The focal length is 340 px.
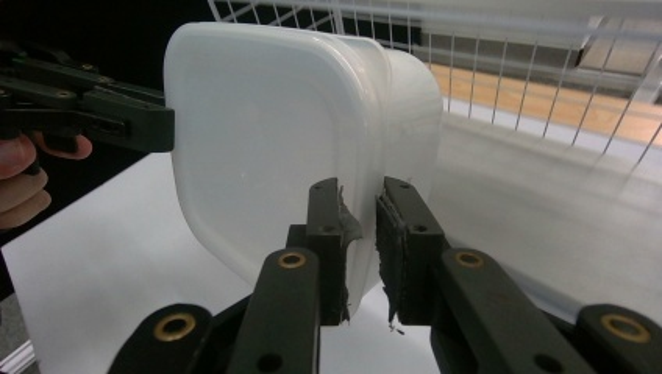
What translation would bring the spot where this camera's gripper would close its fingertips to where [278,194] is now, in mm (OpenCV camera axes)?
(-33, -5, 49)

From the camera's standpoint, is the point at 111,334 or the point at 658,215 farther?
the point at 111,334

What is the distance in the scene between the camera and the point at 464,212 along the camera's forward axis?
292 millimetres

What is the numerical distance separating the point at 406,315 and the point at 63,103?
0.171 m

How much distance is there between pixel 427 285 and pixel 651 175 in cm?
31.5

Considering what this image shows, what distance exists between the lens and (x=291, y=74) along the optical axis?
0.117 metres

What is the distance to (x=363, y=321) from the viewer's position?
0.262 metres

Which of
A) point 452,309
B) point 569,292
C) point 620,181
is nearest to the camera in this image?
point 452,309

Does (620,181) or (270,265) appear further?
(620,181)

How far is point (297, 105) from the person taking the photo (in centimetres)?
12.3

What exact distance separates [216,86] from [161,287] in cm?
25.1

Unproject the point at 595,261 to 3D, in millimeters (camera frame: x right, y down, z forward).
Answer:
(190, 52, 240)

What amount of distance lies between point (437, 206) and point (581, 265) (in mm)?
111

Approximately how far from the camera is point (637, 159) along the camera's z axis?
11.51 inches

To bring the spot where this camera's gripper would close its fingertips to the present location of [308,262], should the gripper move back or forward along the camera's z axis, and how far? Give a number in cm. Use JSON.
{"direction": "back", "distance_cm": 4.4}

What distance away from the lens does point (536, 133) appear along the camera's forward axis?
338 millimetres

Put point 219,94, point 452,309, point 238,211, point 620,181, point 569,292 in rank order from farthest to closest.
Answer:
point 620,181 > point 569,292 > point 238,211 > point 219,94 > point 452,309

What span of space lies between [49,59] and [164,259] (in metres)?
0.222

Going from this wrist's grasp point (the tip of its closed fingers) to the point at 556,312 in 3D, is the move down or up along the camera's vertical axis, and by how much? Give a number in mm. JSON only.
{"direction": "down", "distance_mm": 80}

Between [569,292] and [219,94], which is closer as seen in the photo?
[219,94]

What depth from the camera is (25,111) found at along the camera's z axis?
5.67 inches

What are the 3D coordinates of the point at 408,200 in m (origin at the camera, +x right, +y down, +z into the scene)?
(0.022, 0.003, 0.093)

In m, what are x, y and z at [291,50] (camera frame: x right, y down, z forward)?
(-0.013, -0.045, 0.111)

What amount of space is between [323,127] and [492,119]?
32.0cm

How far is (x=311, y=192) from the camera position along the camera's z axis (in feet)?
0.330

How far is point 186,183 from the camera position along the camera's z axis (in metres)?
0.198

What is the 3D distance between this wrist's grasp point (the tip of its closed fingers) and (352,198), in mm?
6
